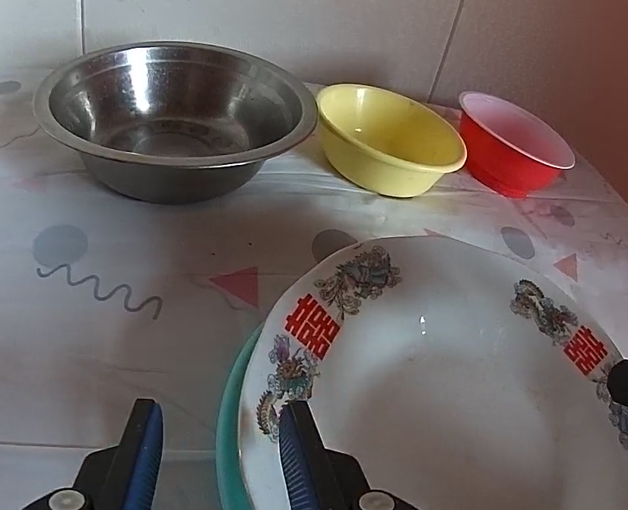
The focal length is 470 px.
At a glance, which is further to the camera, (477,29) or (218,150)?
(477,29)

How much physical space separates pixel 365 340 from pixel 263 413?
6.4 cm

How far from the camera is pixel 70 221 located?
238 mm

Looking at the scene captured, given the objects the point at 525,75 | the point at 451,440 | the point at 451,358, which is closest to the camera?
the point at 451,440

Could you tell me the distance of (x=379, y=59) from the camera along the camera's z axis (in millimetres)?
489

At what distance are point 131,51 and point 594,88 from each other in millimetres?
653

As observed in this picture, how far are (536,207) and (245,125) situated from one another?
0.26 m

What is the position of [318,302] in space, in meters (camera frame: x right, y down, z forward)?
(0.002, 0.019, 0.184)

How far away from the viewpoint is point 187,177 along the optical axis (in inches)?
9.23

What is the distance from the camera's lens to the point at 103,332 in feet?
0.64

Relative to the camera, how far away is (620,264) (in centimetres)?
36.8

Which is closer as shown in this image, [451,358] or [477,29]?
[451,358]

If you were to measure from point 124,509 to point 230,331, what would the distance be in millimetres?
147

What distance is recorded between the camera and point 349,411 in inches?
6.97

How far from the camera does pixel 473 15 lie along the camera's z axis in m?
0.47

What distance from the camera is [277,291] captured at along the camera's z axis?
0.24m

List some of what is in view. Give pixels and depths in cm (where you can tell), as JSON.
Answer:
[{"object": "steel bowl", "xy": [175, 131], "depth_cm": 32.6}, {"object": "teal plate", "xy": [234, 490]}]

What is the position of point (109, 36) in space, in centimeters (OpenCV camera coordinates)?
(-18.2, -21.2, 37.7)
